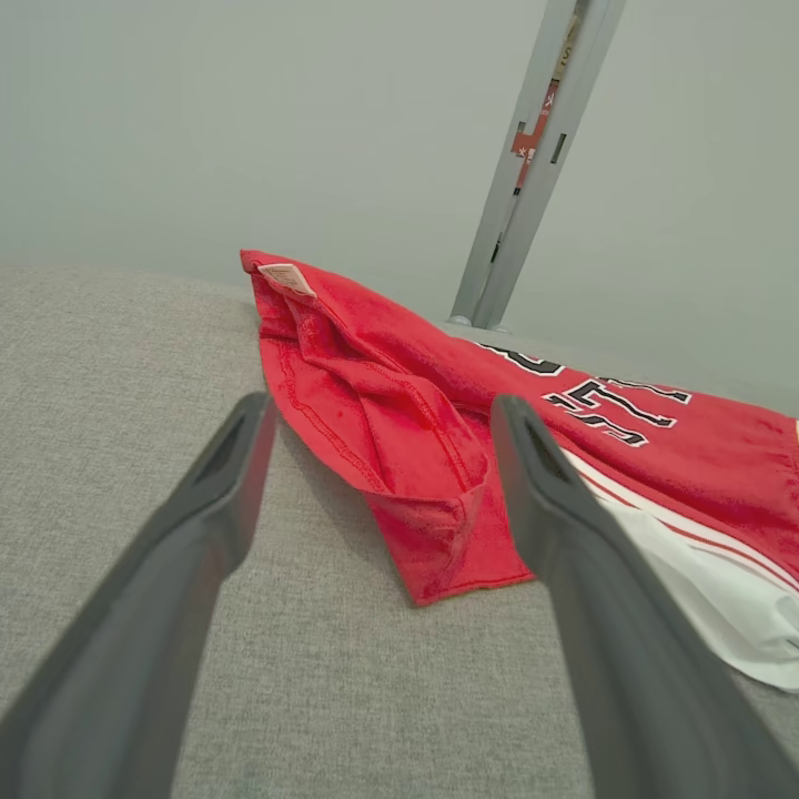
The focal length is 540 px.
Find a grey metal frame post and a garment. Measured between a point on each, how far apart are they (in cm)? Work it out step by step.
Grey metal frame post: pixel (506, 231), depth ≈ 70.3 cm
Garment: pixel (758, 497), depth ≈ 27.6 cm
Offset across the image ≈ 25.8 cm
Depth offset = 70.3 − 27.6 = 42.7 cm
Straight-line distance = √(offset across the image² + depth offset²) = √(25.8² + 42.7²) = 49.9 cm
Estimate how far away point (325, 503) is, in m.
0.250
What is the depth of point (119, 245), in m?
0.689
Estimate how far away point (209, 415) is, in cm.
28.4
